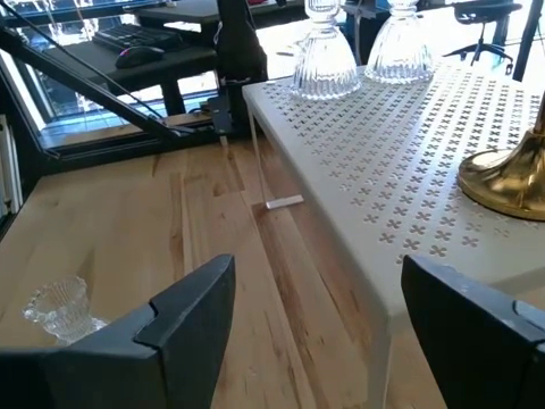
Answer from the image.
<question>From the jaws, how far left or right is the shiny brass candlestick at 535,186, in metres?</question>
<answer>right: 0.108 m</answer>
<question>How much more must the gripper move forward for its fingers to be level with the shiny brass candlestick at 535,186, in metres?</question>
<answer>0.073 m</answer>
